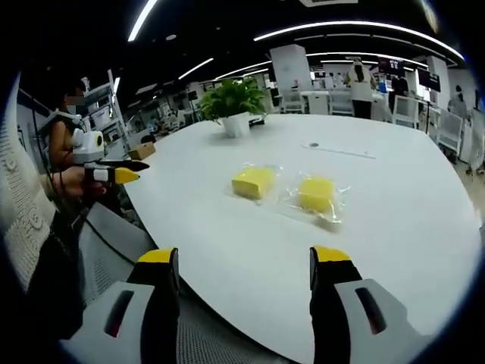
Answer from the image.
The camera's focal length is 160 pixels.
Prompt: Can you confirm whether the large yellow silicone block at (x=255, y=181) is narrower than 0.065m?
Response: No.

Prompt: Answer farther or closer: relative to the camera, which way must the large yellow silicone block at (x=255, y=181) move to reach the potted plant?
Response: Farther.

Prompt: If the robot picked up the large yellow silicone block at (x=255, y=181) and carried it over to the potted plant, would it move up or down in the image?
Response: Up.

